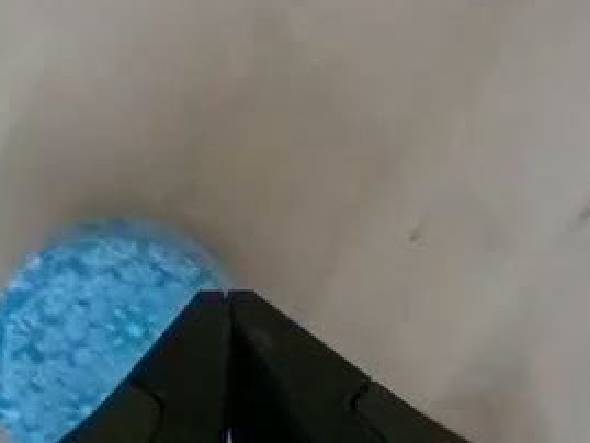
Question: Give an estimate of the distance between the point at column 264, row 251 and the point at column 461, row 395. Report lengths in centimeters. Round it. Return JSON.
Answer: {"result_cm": 7}

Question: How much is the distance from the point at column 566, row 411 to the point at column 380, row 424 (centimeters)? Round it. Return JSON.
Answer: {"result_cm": 17}

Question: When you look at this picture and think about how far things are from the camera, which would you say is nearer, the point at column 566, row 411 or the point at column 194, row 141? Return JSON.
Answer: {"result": "point at column 194, row 141"}

